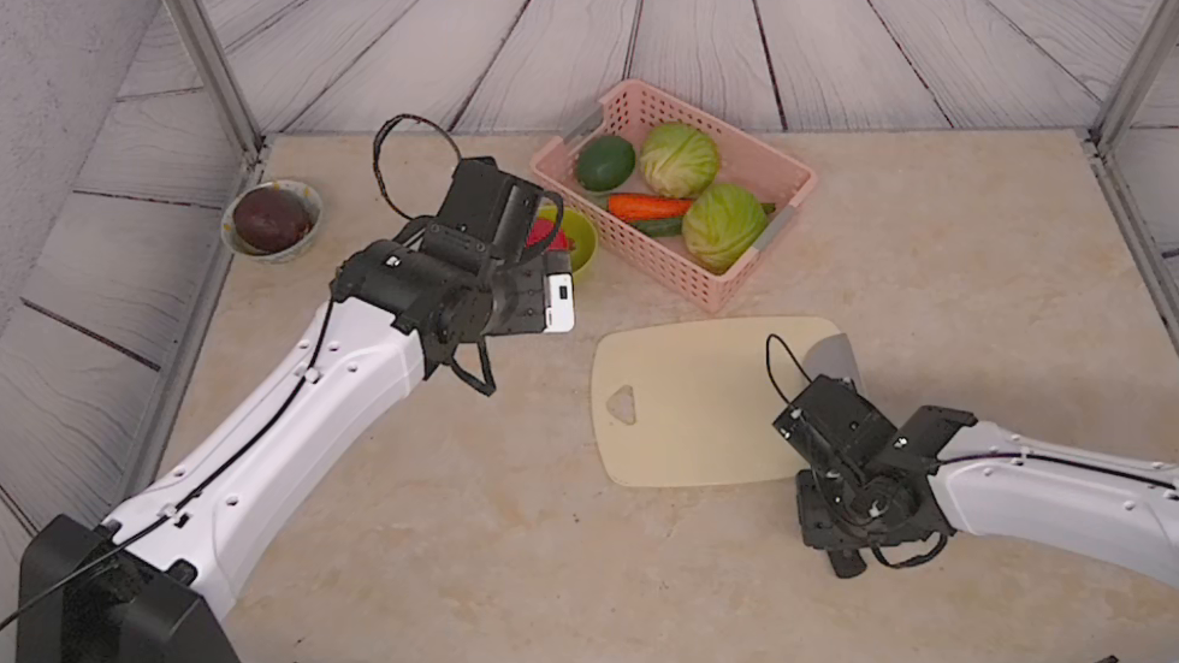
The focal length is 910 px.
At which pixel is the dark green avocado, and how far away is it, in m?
(604, 164), 1.145 m
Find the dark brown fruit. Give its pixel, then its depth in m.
(267, 219), 1.065 m
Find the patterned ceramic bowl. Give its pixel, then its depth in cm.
(279, 218), 106.7 cm
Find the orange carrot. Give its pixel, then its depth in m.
(624, 206), 1.121 m
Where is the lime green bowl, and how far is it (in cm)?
(574, 226), 108.1 cm
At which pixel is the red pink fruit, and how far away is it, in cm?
(561, 242), 104.2 cm
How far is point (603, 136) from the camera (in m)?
1.184
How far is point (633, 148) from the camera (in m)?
1.164
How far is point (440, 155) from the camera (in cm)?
122.6
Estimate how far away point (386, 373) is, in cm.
52.2
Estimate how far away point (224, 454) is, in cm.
46.6
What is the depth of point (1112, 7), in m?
1.120
